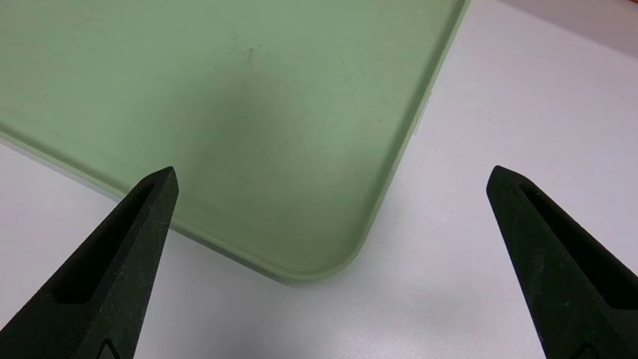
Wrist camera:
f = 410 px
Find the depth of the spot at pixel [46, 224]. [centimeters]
About 21.7 cm from the camera.

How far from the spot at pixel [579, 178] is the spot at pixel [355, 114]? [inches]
It comes to 5.5 in.

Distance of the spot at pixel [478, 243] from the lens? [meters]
Looks like 0.234 m.

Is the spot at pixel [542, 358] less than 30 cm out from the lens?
yep

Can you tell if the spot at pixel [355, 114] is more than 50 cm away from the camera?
nope

